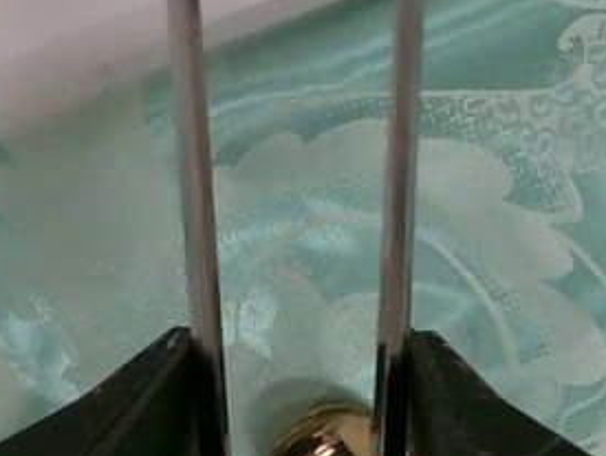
estimated depth of the spot at pixel (23, 199): 9.4 inches
sensor-to-spot at pixel (261, 197) distance: 9.5 inches
the spot at pixel (87, 230) observed depth: 9.6 inches
real distance the spot at pixel (261, 197) to the spot at pixel (327, 148): 0.9 inches
the spot at pixel (395, 84) distance from the spot at pixel (552, 47): 1.7 inches
